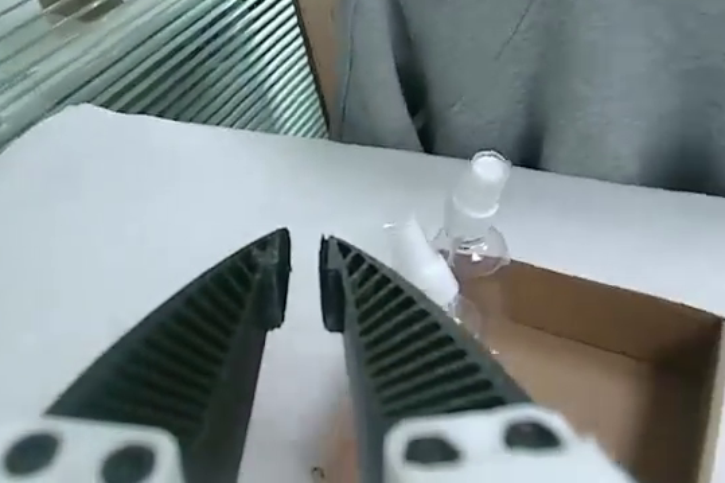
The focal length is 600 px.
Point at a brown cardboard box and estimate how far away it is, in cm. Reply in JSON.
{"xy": [631, 365], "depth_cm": 34.2}
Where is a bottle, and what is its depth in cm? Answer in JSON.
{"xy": [418, 264], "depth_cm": 26.5}
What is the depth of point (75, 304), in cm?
45.7
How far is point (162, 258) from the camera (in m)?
0.479
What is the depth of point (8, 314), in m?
0.463
